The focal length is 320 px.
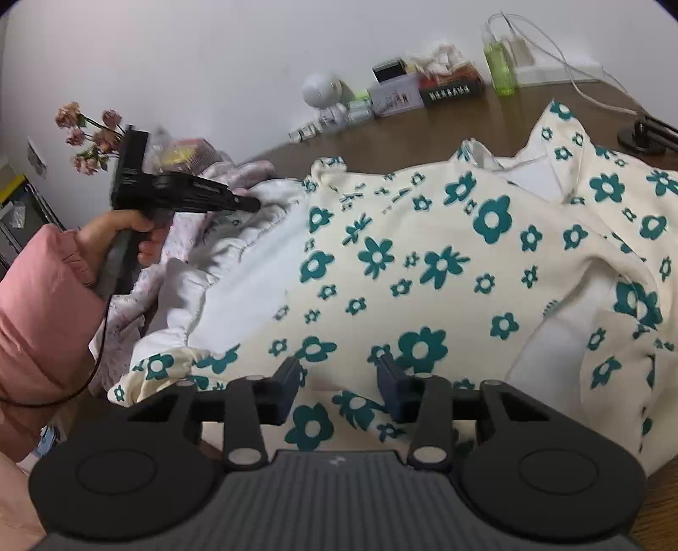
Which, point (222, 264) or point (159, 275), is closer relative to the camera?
point (222, 264)

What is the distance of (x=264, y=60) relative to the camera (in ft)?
1.932

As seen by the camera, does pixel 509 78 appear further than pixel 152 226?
Yes

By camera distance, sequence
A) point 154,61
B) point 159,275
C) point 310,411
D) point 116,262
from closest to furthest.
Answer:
point 310,411, point 116,262, point 159,275, point 154,61

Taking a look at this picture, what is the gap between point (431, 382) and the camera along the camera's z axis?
93 millimetres

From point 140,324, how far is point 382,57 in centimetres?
64.0

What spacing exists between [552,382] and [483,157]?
0.627 feet

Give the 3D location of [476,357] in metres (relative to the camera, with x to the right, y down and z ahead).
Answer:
(0.067, 0.033, 0.143)

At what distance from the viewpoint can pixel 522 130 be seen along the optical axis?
297mm

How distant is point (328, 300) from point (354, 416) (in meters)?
0.097

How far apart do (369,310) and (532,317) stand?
0.100 metres

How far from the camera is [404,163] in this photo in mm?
357

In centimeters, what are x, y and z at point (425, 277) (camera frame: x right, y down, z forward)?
(5.4, -0.7, 19.5)

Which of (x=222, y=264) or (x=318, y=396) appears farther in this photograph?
(x=222, y=264)

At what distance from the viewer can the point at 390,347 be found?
17.5 cm

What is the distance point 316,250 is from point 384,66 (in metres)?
0.446

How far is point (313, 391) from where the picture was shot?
0.172 m

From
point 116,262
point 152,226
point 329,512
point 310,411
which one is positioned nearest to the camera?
point 329,512

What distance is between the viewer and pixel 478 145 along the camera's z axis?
0.228m

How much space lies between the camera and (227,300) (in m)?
0.296

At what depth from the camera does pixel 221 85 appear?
67.5cm

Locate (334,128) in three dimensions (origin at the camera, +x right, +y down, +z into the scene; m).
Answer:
(-0.012, -0.339, 0.613)

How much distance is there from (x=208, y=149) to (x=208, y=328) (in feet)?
2.518
